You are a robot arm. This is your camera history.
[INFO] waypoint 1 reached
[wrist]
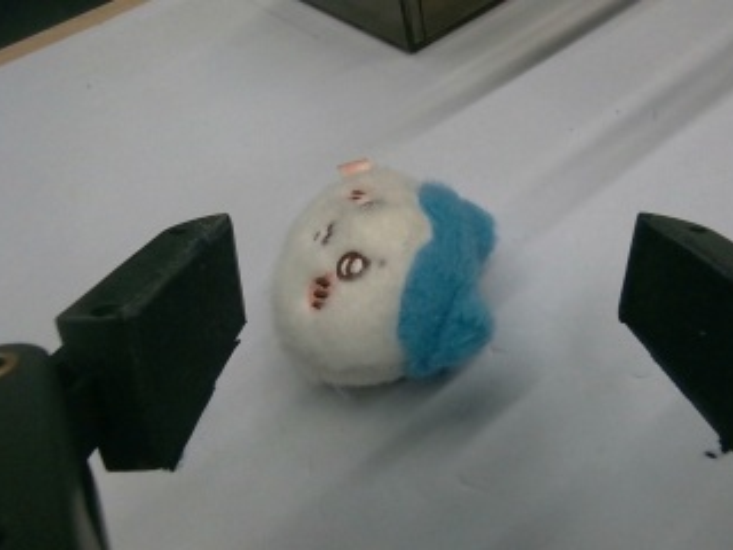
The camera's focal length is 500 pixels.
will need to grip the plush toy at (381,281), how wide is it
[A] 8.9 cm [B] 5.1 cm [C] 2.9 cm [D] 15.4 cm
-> [B] 5.1 cm
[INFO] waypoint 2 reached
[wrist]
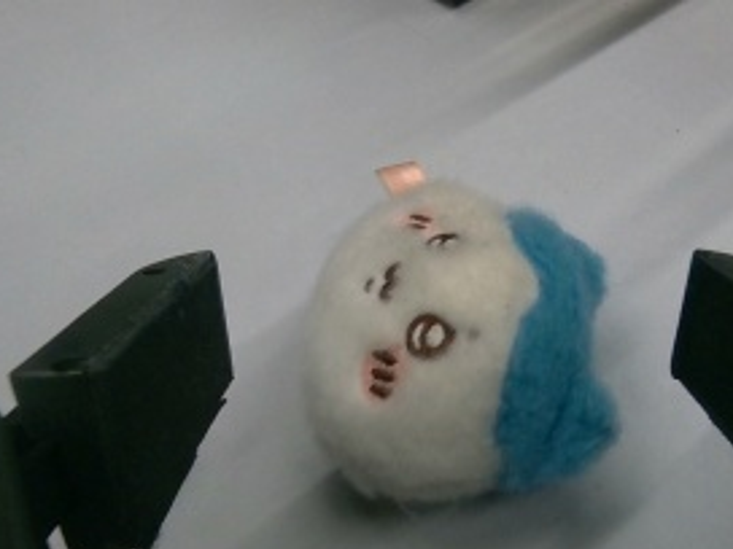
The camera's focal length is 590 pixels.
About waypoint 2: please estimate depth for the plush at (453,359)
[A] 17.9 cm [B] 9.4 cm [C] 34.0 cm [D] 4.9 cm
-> [B] 9.4 cm
